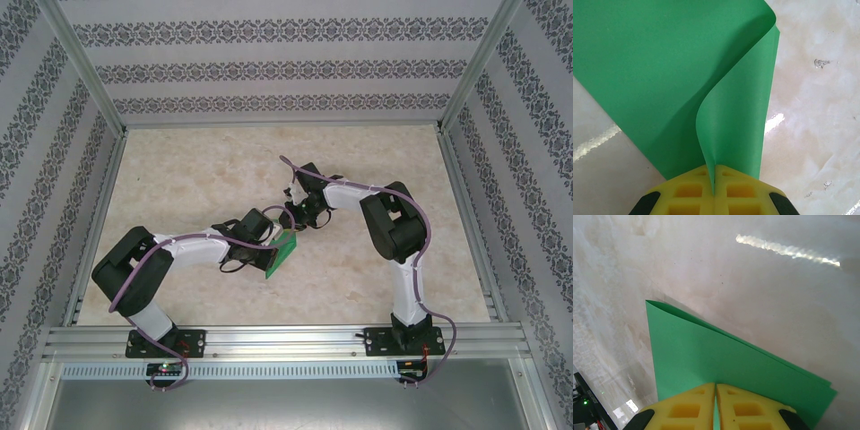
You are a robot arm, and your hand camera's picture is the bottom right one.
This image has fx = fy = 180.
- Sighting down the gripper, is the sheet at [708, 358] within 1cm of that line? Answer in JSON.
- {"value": false}
